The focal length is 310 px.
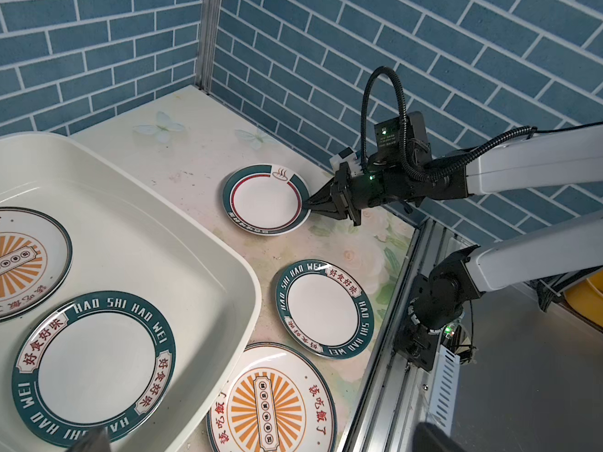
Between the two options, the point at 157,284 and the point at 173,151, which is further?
the point at 173,151

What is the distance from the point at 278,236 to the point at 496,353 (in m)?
0.479

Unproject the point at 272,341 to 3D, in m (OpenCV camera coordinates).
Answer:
(-0.047, 0.165, 0.452)

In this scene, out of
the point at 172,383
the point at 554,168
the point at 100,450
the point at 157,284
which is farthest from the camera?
the point at 157,284

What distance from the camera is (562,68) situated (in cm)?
62.2

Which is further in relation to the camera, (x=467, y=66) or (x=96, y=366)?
(x=467, y=66)

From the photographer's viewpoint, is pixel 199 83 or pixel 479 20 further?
pixel 199 83

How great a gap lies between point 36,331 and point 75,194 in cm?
23.3

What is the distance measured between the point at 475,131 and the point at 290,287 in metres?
0.501

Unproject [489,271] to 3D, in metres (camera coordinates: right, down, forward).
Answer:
(0.264, 0.064, 0.477)

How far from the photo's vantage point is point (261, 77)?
0.842 metres

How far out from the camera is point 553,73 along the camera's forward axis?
0.630 metres

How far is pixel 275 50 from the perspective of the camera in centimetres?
79.5

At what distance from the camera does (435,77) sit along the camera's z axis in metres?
0.694

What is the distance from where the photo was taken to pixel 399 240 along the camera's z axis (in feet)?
2.434

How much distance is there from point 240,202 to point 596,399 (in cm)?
79.8

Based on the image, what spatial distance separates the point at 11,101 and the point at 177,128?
12.21 inches

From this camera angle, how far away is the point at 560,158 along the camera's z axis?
404 mm

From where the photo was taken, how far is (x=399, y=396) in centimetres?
50.1

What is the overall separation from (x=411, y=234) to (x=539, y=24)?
15.54 inches

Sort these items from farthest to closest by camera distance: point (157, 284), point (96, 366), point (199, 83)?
point (199, 83), point (157, 284), point (96, 366)

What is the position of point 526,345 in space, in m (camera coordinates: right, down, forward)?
(0.459, 0.234, 0.686)

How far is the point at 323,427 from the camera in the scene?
0.413 metres
